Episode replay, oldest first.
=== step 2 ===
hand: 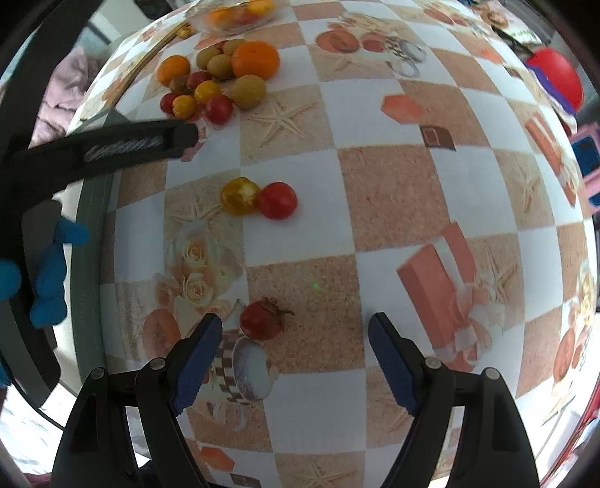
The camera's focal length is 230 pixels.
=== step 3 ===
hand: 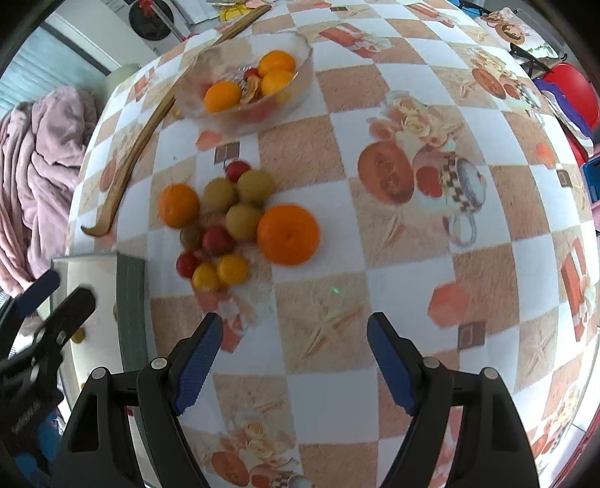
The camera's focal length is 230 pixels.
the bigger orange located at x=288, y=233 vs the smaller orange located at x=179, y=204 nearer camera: bigger orange
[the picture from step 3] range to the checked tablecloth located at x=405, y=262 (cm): 14.1
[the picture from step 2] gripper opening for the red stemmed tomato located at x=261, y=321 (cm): 2.3
